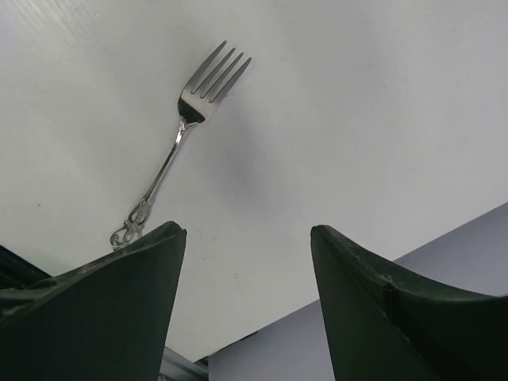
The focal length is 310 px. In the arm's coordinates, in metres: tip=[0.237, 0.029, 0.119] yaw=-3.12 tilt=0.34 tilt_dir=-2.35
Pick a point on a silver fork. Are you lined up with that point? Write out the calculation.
Silver fork: at (200, 98)
Going straight down, the gripper lands at: (213, 130)
Gap right in the picture ~ -0.007 m
Gap up in the picture ~ 0.025 m
Picture right, in the arm's axes = (cos(yaw), sin(yaw)) = (cos(-3.12), sin(-3.12)) = (-1.000, -0.022)
Picture up, in the arm's axes = (-sin(yaw), cos(yaw)) = (0.022, -1.000)
Move = gap right * picture right + gap up * picture up = -0.007 * (-1.000, -0.022) + 0.025 * (0.022, -1.000) = (0.008, -0.025) m
Target = tip + move = (0.237, 0.029) + (0.008, -0.025) = (0.245, 0.004) m
Distance to move = sqrt(0.008**2 + (-0.025)**2) = 0.026 m
Lined up (within 0.02 m)? 0.026 >= 0.02, so no
